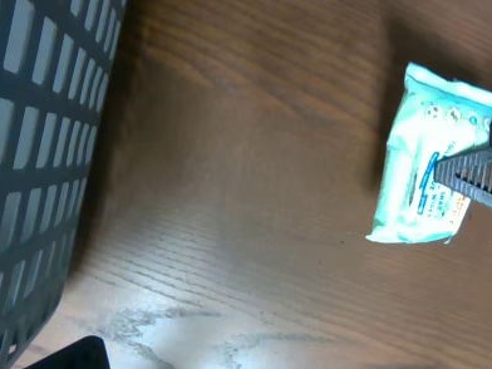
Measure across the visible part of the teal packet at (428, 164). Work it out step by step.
True size ≈ 12.4 cm
Edge pixels: (401, 242), (457, 81)
Apparent size = sqrt((457 - 401)^2 + (242 - 81)^2) = 170 px
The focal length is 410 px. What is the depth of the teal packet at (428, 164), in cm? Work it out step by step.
Depth = focal length * true size / apparent size = 410 * 12.4 / 170 = 29.9 cm
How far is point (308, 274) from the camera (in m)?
0.364
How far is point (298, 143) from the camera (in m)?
0.349
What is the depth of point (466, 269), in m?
0.391
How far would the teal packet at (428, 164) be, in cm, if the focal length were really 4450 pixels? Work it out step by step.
Depth = focal length * true size / apparent size = 4450 * 12.4 / 170 = 324.6 cm
